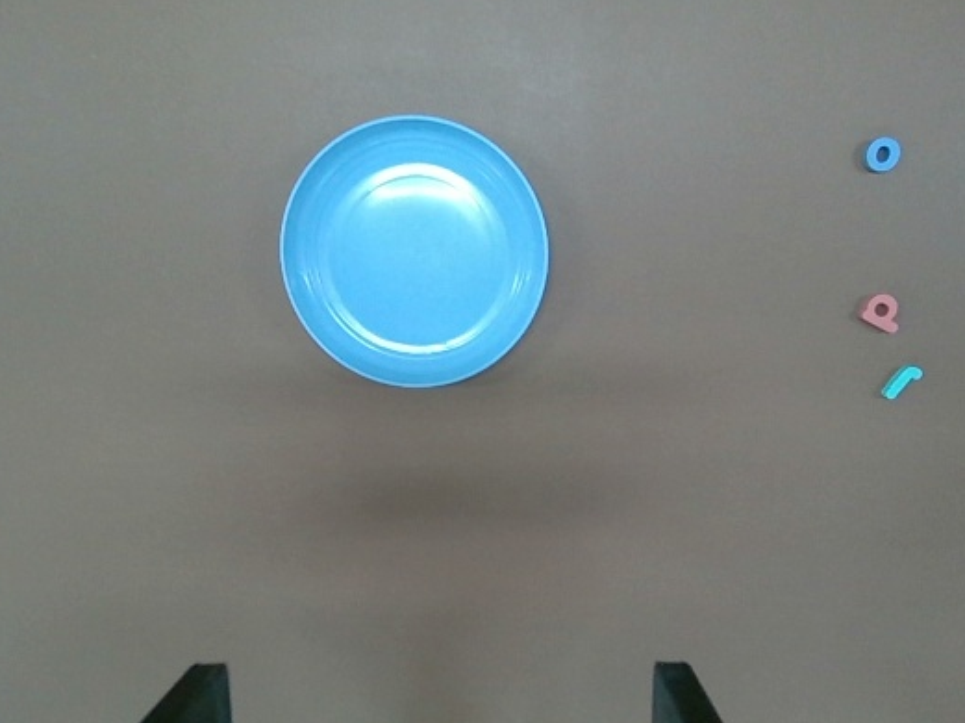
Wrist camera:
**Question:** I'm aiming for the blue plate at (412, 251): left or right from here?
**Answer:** Easy: left.

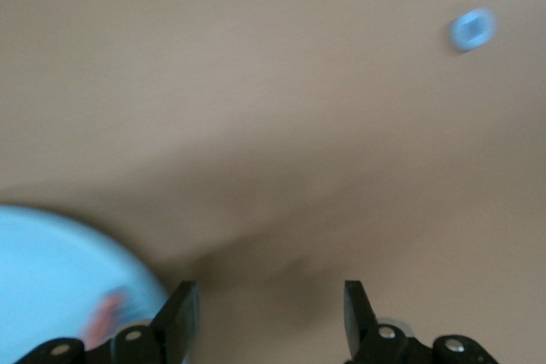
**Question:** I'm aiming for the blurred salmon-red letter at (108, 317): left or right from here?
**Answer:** Easy: left.

